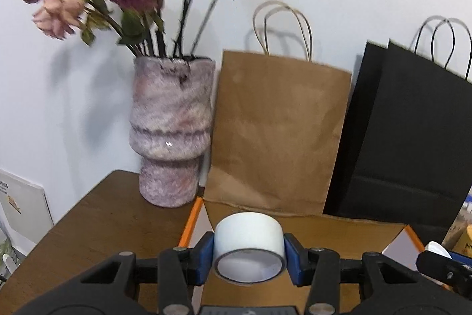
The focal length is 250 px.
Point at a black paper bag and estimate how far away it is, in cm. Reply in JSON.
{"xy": [417, 129], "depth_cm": 29.8}
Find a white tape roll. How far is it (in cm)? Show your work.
Location: (248, 240)
Endpoints: (214, 251), (284, 245)
Apparent size = √((284 - 214)² + (251 - 245)²) = 70 px
True size ≈ 3.8 cm
Distance = focal length × true size / apparent size = 250 × 3.8 / 70 = 13.6 cm
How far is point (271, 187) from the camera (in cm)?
40.2
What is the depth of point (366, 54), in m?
0.325
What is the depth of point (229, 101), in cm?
37.9
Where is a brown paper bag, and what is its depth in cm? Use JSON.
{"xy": [280, 108], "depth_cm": 36.0}
